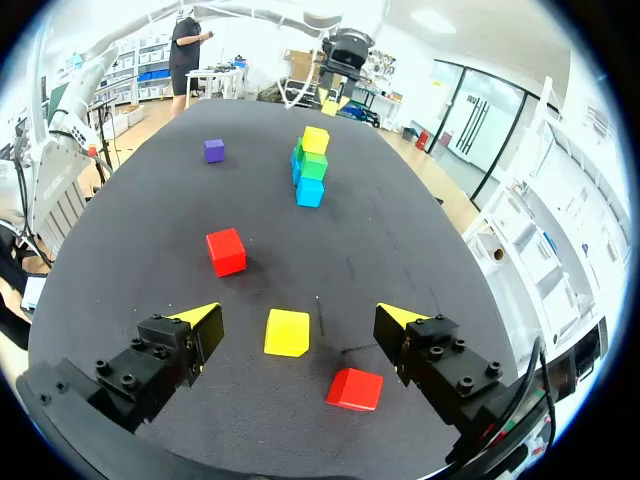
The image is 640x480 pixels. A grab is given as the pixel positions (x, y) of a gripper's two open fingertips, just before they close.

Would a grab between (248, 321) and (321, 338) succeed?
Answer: Yes

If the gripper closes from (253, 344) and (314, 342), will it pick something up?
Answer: Yes

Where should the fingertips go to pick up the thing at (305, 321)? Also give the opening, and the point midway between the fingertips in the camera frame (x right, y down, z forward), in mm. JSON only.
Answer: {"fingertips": [[253, 333], [314, 340]], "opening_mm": 51, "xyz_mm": [-18, 85, 157]}

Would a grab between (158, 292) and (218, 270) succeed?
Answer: No

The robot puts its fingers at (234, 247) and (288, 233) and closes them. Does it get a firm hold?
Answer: No

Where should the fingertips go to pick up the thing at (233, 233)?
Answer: [[201, 266], [250, 251]]

